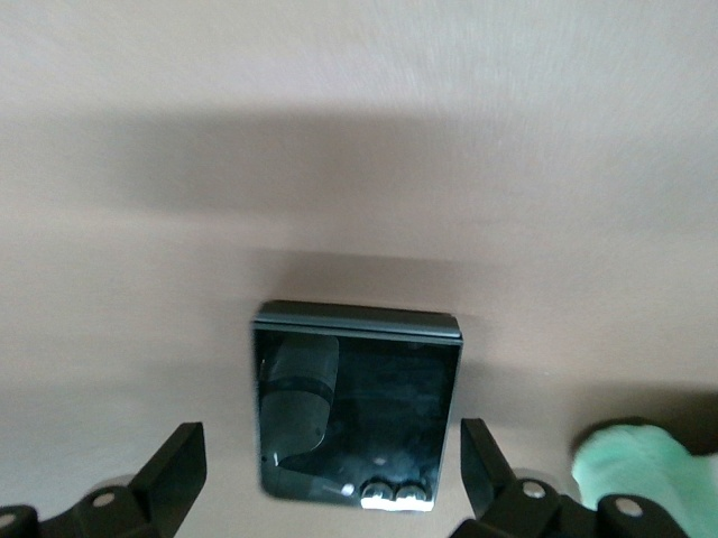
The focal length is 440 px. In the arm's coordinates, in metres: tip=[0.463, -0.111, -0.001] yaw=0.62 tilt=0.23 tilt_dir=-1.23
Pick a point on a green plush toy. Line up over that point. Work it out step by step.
Green plush toy: at (632, 460)
Going straight down, the gripper lands at: (333, 428)
Offset right in the image ≈ 0.104 m
Offset up in the image ≈ -0.002 m
Image right, in the arm's axes = (cos(yaw), sin(yaw)) = (cos(0.62), sin(0.62)) = (0.814, 0.581)
Image up, in the arm's axes = (-sin(yaw), cos(yaw)) = (-0.581, 0.814)
Move = offset right × image right + offset up × image up = 0.104 × (0.814, 0.581) + (-0.002) × (-0.581, 0.814) = (0.086, 0.059) m
New position = tip + move = (0.463, -0.111) + (0.086, 0.059) = (0.549, -0.052) m
Distance to move = √(0.086² + 0.059²) = 0.104 m
Lined up to begin with (within 0.02 m)? 0.104 ≥ 0.02, so no
